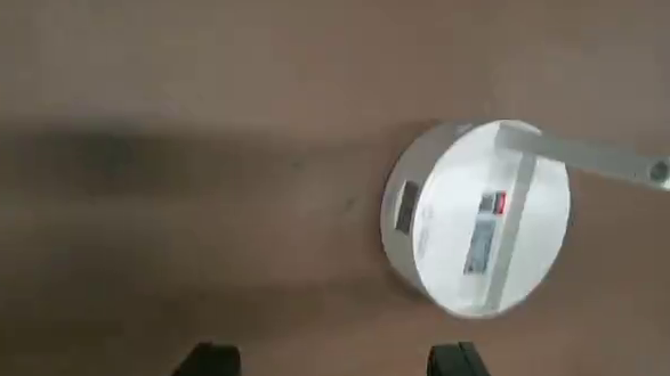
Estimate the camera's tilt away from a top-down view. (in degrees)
24°

